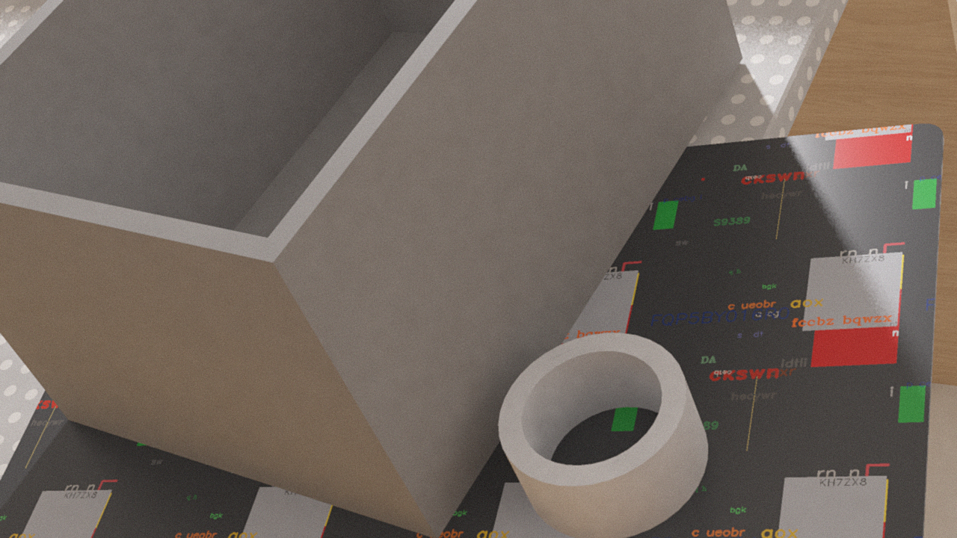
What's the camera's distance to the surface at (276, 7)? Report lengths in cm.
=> I'd say 114.0 centimeters.
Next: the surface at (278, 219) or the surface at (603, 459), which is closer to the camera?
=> The surface at (603, 459) is nearer the lens.
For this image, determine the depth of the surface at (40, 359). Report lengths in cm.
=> It's roughly 100.6 centimeters from the lens.
